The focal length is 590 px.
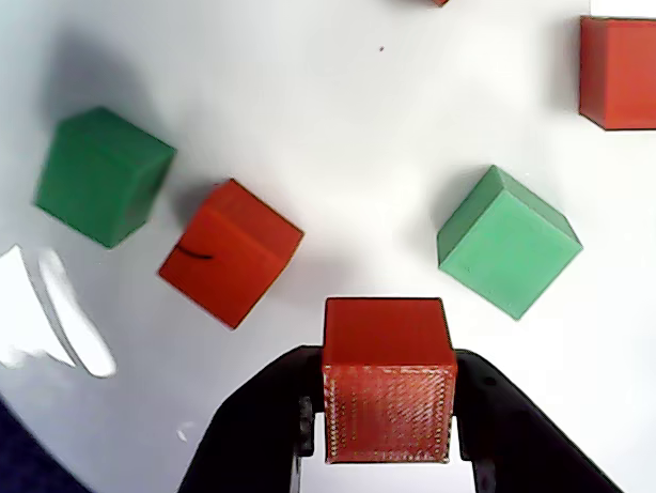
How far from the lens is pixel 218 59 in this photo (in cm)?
12.3

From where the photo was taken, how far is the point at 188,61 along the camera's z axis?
0.125 meters

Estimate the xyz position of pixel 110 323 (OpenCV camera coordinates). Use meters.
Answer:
(-0.063, 0.022, 0.156)

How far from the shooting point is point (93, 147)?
0.114 metres

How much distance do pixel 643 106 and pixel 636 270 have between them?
0.155 feet

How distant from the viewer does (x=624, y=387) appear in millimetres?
137

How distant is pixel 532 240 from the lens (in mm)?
110

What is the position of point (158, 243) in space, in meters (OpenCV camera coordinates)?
(-0.043, -0.001, 0.143)

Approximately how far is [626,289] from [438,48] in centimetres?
7.3

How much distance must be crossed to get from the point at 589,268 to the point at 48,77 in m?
0.145

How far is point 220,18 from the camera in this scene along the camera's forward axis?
0.393 ft

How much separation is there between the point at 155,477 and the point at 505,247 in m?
0.138

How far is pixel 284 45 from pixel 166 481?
0.141 meters

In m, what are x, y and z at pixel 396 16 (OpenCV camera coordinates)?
(0.014, -0.048, 0.114)

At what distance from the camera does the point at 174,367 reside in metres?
0.157

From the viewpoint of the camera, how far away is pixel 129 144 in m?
0.123

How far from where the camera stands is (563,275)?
12.9 centimetres
